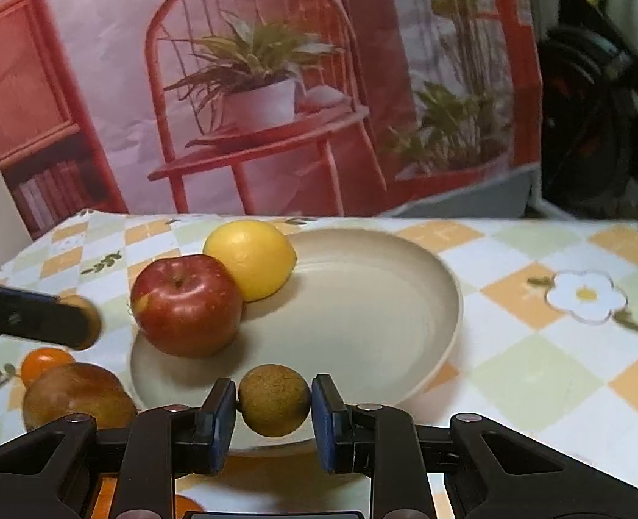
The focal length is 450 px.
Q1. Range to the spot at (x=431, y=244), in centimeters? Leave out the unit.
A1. 35.2

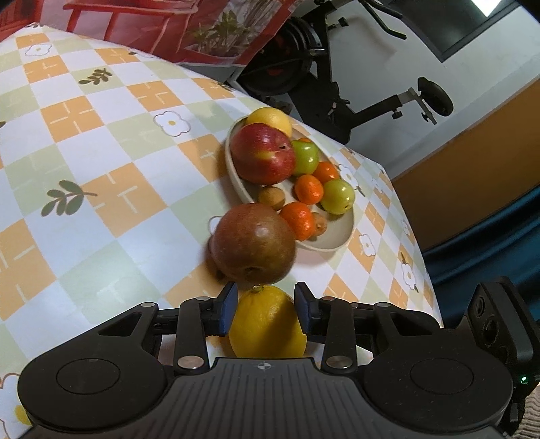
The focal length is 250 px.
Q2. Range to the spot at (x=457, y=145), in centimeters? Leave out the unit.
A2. 63.6

